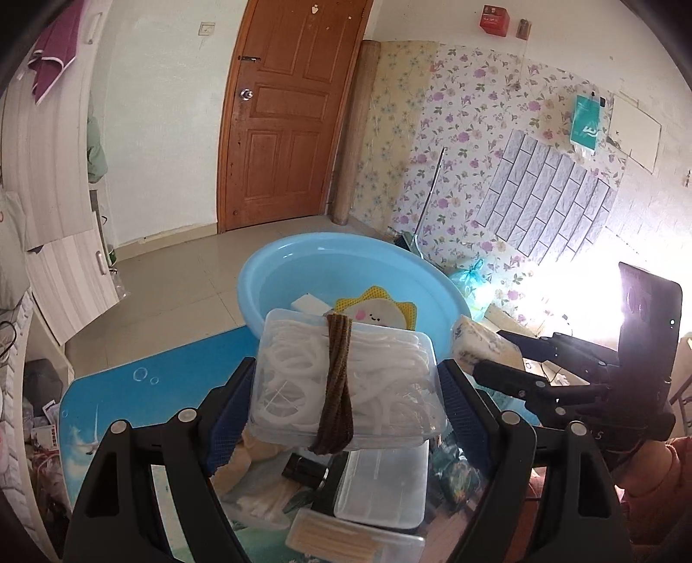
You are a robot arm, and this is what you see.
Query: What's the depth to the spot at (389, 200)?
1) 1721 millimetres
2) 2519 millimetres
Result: 1)
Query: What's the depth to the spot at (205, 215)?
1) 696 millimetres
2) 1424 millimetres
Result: 2)
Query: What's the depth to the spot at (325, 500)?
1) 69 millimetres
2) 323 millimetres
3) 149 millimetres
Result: 3)
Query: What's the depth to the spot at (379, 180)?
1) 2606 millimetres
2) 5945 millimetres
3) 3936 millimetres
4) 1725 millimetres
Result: 4)
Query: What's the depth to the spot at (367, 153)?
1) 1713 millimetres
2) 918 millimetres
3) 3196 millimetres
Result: 1)
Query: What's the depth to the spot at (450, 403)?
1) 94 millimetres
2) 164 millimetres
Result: 1)
